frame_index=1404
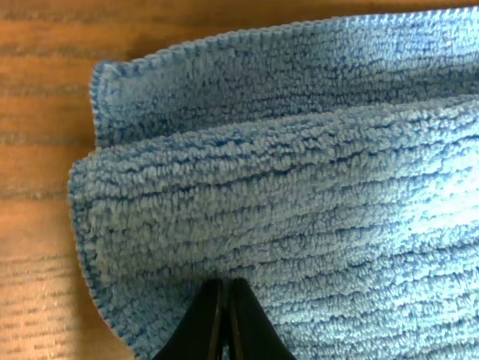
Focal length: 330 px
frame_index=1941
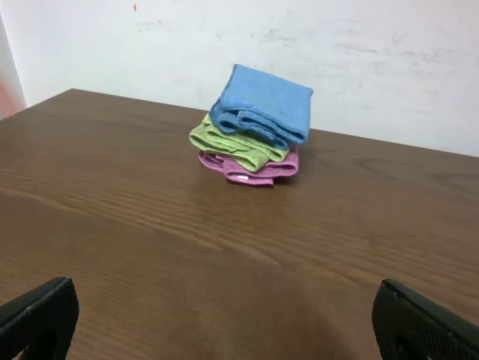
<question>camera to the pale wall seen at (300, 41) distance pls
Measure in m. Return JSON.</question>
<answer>{"value_m": 0.585}</answer>
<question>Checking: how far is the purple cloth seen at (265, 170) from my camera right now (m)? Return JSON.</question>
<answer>{"value_m": 0.427}</answer>
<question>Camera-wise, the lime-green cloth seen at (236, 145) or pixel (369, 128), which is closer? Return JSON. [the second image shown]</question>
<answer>{"value": "lime-green cloth seen at (236, 145)"}</answer>
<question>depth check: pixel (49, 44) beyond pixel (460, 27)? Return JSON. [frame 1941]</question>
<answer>{"value": true}</answer>
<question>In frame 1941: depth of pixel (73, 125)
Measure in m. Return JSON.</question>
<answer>{"value_m": 0.556}</answer>
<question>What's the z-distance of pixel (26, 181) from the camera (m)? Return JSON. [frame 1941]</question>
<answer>{"value_m": 0.411}</answer>
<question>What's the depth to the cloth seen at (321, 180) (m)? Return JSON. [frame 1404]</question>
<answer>{"value_m": 0.086}</answer>
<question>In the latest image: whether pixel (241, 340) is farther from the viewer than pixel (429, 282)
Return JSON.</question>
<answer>{"value": false}</answer>
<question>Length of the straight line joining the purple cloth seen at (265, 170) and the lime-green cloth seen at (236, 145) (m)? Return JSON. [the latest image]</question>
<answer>{"value_m": 0.052}</answer>
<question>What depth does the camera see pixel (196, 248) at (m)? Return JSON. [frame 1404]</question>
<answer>{"value_m": 0.084}</answer>
